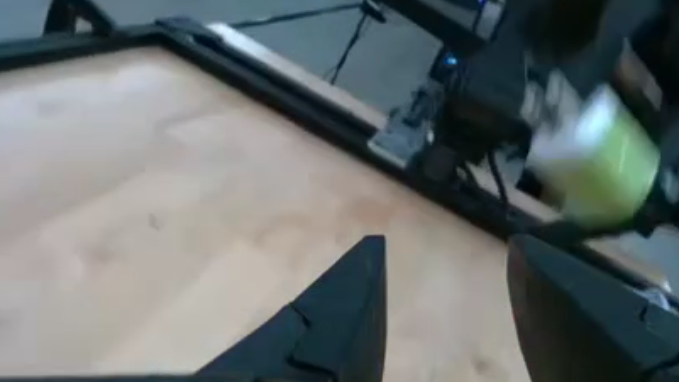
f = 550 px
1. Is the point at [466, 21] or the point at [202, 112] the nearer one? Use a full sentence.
Looking at the point at [466, 21] and the point at [202, 112], the camera sits closer to the point at [202, 112].
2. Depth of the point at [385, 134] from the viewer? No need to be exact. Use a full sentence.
The point at [385, 134] has a depth from the camera of 667 millimetres.
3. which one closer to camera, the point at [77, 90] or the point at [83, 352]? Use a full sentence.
Of the point at [77, 90] and the point at [83, 352], the one in front from the camera's view is the point at [83, 352].
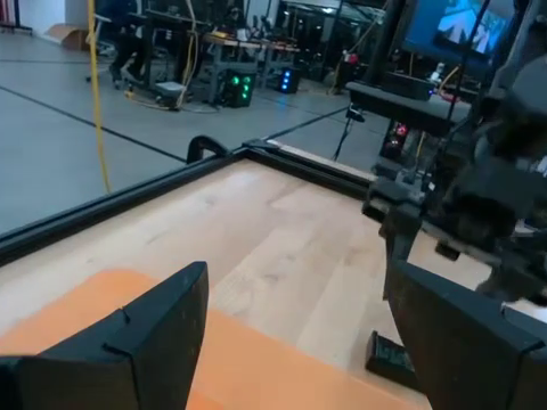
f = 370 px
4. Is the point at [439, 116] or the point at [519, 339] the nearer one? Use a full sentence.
Looking at the point at [439, 116] and the point at [519, 339], the camera sits closer to the point at [519, 339].
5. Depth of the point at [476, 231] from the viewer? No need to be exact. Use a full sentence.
The point at [476, 231] has a depth from the camera of 312 millimetres.
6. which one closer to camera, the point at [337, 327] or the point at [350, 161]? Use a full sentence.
Of the point at [337, 327] and the point at [350, 161], the one in front from the camera's view is the point at [337, 327].
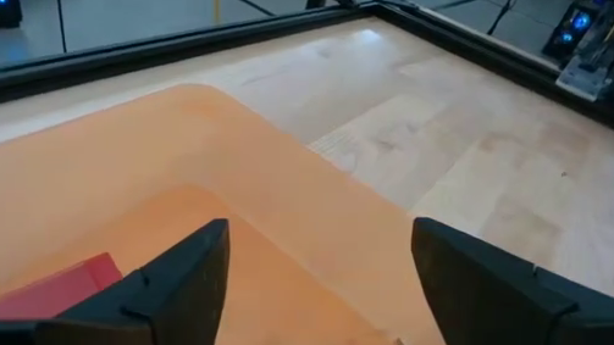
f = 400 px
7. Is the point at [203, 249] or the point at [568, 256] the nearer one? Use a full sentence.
Looking at the point at [203, 249] and the point at [568, 256], the camera sits closer to the point at [203, 249].
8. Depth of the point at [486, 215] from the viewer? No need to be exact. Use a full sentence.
The point at [486, 215] has a depth from the camera of 312 millimetres.
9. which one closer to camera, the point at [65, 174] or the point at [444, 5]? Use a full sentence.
Of the point at [65, 174] and the point at [444, 5], the one in front from the camera's view is the point at [65, 174].
